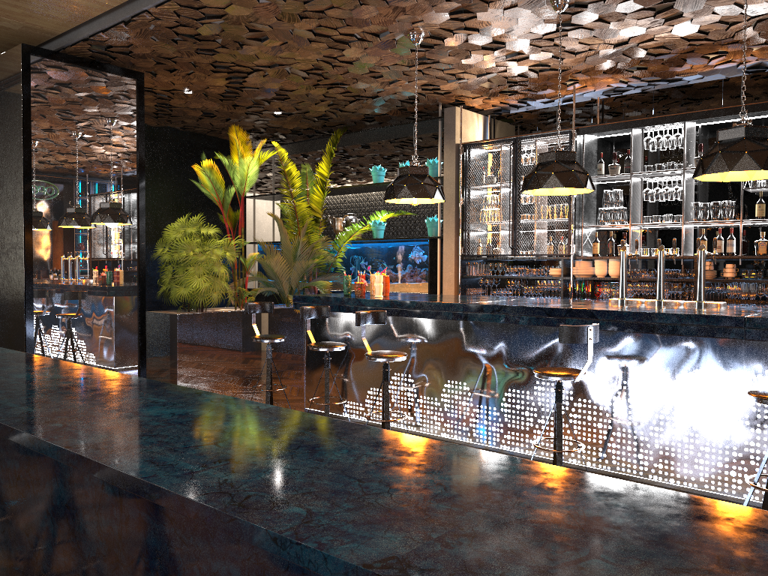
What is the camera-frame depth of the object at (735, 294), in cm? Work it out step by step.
Edges: (736, 282), (735, 304)
Real size across the view: about 22.5 cm
Size in the image = sqrt((736 - 735)^2 + (304 - 282)^2) = 22 px
Focal length: about 670 px
Distance = focal length * real size / size in the image = 670 * 22.5 / 22 = 685.2 cm
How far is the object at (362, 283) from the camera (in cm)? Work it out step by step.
Edges: (362, 272), (360, 297)
Real size across the view: about 24.8 cm
Size in the image = sqrt((362 - 360)^2 + (297 - 272)^2) = 25 px
Distance = focal length * real size / size in the image = 670 * 24.8 / 25 = 664.6 cm
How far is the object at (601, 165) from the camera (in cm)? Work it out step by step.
Edges: (601, 152), (601, 175)
Real size across the view: about 27.7 cm
Size in the image = 175 - 152 = 23 px
Distance = focal length * real size / size in the image = 670 * 27.7 / 23 = 806.9 cm
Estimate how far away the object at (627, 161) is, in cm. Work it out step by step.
Edges: (628, 149), (627, 173)
Real size across the view: about 28.1 cm
Size in the image = sqrt((628 - 627)^2 + (173 - 149)^2) = 24 px
Distance = focal length * real size / size in the image = 670 * 28.1 / 24 = 784.5 cm
